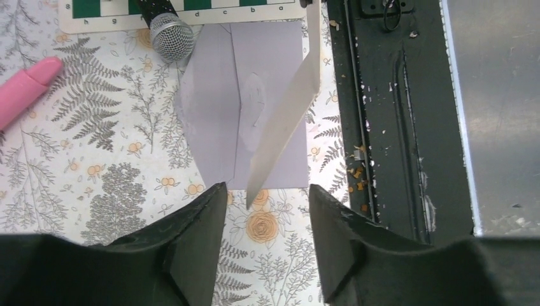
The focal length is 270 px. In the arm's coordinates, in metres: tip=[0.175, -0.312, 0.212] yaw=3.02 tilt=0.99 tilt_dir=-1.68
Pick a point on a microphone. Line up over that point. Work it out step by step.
Microphone: pixel (171, 33)
Where the gripper would land: (270, 189)
Gap right in the picture ≈ -0.115 m
Gap up in the picture ≈ 0.177 m
Picture right, in the arm's axes = (cos(yaw), sin(yaw)) = (cos(3.02), sin(3.02)) = (-0.993, 0.121)
Picture up, in the arm's axes = (-sin(yaw), cos(yaw)) = (-0.121, -0.993)
Move = gap right × picture right + gap up × picture up = -0.115 × (-0.993, 0.121) + 0.177 × (-0.121, -0.993) = (0.093, -0.190) m
New position = tip + move = (0.175, -0.312) + (0.093, -0.190) = (0.268, -0.502) m
Distance to move = √(0.093² + (-0.190)²) = 0.212 m
Lined up before moving (within 0.02 m)? 0.212 ≥ 0.02, so no
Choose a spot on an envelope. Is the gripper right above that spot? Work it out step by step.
Envelope: pixel (246, 57)
Where the gripper would land: (270, 189)
Gap right in the picture ≈ -0.033 m
Gap up in the picture ≈ 0.171 m
Picture right, in the arm's axes = (cos(yaw), sin(yaw)) = (cos(3.02), sin(3.02)) = (-0.993, 0.121)
Picture up, in the arm's axes = (-sin(yaw), cos(yaw)) = (-0.121, -0.993)
Move = gap right × picture right + gap up × picture up = -0.033 × (-0.993, 0.121) + 0.171 × (-0.121, -0.993) = (0.012, -0.174) m
New position = tip + move = (0.175, -0.312) + (0.012, -0.174) = (0.187, -0.486) m
Distance to move = √(0.012² + (-0.174)²) = 0.174 m
Lined up (within 0.02 m)? 0.174 ≥ 0.02, so no
